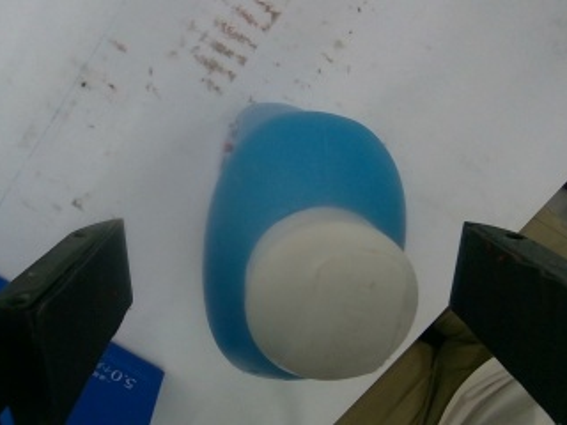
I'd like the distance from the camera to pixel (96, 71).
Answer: around 0.233 m
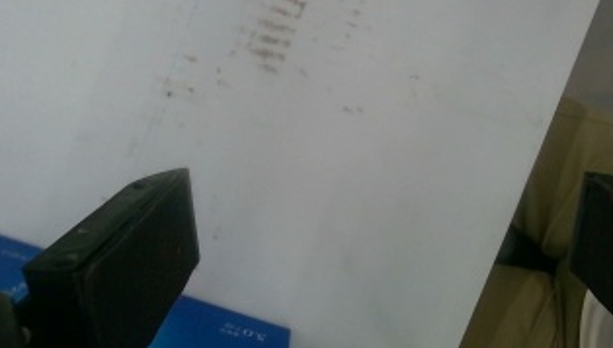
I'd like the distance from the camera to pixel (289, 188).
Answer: around 0.344 m
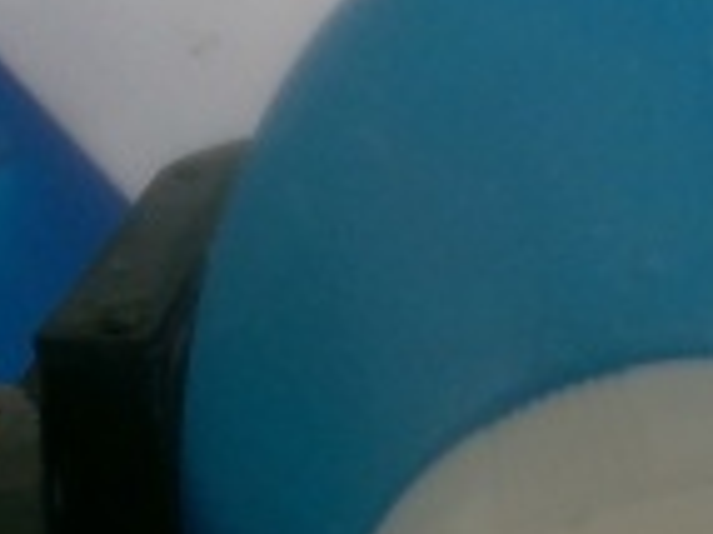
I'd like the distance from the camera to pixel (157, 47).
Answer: around 0.364 m
